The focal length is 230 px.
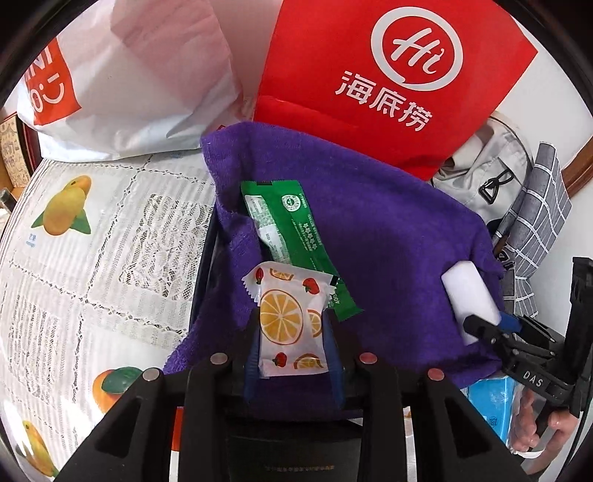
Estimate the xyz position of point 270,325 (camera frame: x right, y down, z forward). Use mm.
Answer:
(-11, 35, 113)

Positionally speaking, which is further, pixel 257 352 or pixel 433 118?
pixel 433 118

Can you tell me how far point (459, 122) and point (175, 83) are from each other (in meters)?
0.258

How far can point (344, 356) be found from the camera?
7.9 cm

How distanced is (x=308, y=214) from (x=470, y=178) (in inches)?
9.78

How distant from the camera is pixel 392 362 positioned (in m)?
0.154

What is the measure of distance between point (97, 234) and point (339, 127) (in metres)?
0.235

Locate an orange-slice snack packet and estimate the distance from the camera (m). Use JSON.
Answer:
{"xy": [286, 319], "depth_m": 0.119}

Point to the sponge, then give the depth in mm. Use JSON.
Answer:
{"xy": [468, 292], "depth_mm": 172}

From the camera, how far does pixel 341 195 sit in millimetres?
204

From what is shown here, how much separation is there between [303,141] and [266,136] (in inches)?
1.29

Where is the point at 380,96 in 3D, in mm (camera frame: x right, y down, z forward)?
(78, -143, 154)

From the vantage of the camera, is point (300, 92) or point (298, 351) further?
point (300, 92)

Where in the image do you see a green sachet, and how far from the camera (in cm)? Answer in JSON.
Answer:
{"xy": [292, 237], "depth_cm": 16.1}

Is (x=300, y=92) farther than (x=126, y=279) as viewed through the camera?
Yes

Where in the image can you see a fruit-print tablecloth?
(93, 240)

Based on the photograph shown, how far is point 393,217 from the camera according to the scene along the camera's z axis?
219 mm

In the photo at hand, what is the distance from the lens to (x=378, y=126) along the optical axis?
18.4cm

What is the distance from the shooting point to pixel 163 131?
0.139 meters

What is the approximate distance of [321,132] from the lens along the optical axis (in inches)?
7.90

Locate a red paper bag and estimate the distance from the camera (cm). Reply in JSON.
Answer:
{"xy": [389, 85], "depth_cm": 14.2}

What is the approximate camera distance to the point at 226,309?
124 mm

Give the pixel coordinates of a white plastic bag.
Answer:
(123, 82)
